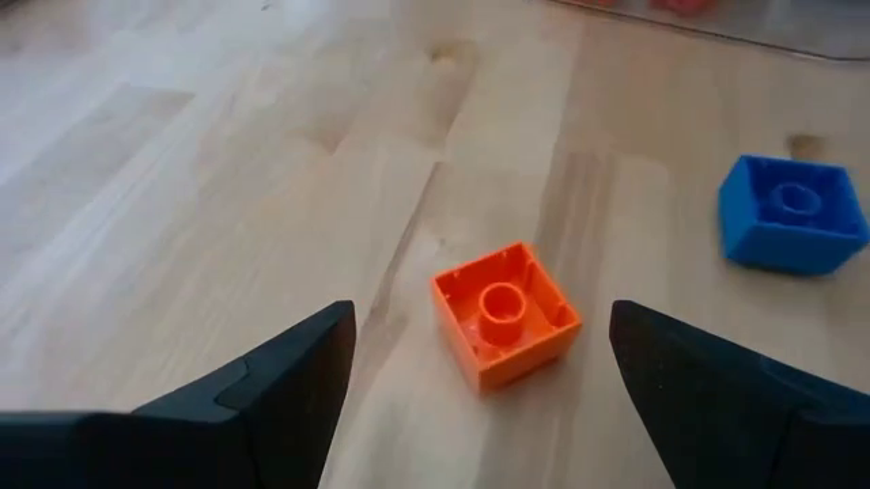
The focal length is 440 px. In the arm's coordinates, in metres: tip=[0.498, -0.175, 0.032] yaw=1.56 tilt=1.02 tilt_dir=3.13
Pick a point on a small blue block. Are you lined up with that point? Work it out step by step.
Small blue block: pixel (793, 222)
Going straight down, the gripper lands at: (476, 350)
Offset right in the image ≈ 0.103 m
Offset up in the image ≈ 0.039 m
Image right, in the arm's axes = (cos(yaw), sin(yaw)) = (cos(1.56), sin(1.56)) = (0.011, 1.000)
Image up, in the arm's axes = (-sin(yaw), cos(yaw)) = (-1.000, 0.011)
Move = offset right * image right + offset up * image up = 0.103 * (0.011, 1.000) + 0.039 * (-1.000, 0.011) = (-0.038, 0.103) m
Target = tip + move = (0.498, -0.175) + (-0.038, 0.103) = (0.460, -0.072) m
Length of the move = sqrt((-0.038)^2 + 0.103^2) = 0.110 m
Lined up (within 0.02 m)? 0.110 >= 0.02, so no
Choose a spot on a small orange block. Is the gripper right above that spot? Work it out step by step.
Small orange block: pixel (509, 317)
Going straight down, the gripper lands at: (476, 350)
Offset right in the image ≈ 0.010 m
Offset up in the image ≈ 0.010 m
Image right, in the arm's axes = (cos(yaw), sin(yaw)) = (cos(1.56), sin(1.56)) = (0.011, 1.000)
Image up, in the arm's axes = (-sin(yaw), cos(yaw)) = (-1.000, 0.011)
Move = offset right * image right + offset up * image up = 0.010 * (0.011, 1.000) + 0.010 * (-1.000, 0.011) = (-0.010, 0.010) m
Target = tip + move = (0.498, -0.175) + (-0.010, 0.010) = (0.488, -0.165) m
Length of the move = sqrt((-0.010)^2 + 0.010^2) = 0.014 m
Lined up (within 0.02 m)? 0.014 < 0.02, so yes
